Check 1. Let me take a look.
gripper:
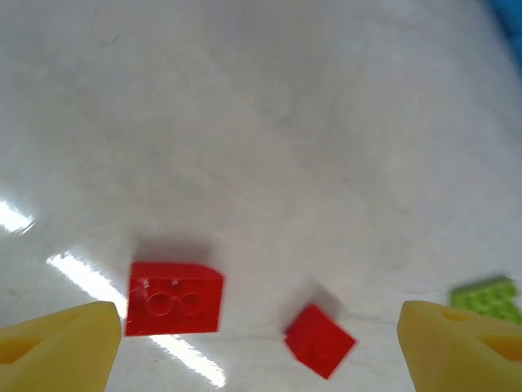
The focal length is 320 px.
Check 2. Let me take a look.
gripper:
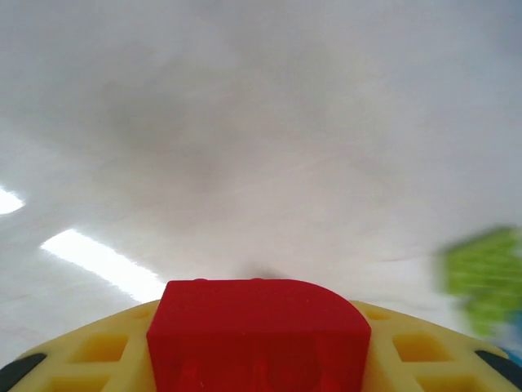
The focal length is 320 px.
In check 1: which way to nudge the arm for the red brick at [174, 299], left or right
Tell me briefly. Left, judging by the image.
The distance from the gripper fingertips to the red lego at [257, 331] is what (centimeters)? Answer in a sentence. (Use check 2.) I estimate 3.1 cm.
